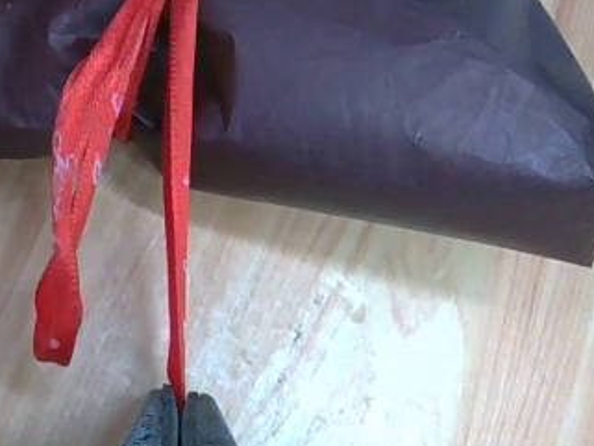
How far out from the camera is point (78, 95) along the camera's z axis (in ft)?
0.402

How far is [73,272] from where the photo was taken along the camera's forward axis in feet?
0.433

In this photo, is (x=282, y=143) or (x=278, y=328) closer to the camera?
(x=282, y=143)

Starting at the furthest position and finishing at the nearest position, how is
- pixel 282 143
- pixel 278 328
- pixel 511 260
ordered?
pixel 511 260 → pixel 278 328 → pixel 282 143

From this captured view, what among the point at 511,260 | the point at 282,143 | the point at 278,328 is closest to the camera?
the point at 282,143

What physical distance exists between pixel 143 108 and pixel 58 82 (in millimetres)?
20

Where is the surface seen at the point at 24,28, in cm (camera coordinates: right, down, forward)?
(-4.3, -3.0, 12.5)

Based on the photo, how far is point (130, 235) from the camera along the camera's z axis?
0.155 metres

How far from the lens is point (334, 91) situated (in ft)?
0.441

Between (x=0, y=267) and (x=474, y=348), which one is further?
(x=474, y=348)

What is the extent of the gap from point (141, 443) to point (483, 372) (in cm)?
8.8

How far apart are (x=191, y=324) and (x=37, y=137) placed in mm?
49

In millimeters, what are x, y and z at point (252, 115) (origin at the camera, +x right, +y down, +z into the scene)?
(-8, -17, 133)

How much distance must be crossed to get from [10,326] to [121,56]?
54 millimetres

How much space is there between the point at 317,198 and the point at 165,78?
0.033 meters

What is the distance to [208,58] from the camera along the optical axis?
13.5cm

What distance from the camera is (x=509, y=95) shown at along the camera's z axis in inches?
5.51

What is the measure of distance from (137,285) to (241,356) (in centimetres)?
2.5

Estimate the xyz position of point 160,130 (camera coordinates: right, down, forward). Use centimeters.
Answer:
(-2.5, -1.6, 14.5)

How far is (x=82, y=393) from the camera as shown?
0.473 feet

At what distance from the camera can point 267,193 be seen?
5.60 inches

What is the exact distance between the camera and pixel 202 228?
16.1cm

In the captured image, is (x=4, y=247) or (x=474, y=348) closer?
(x=4, y=247)
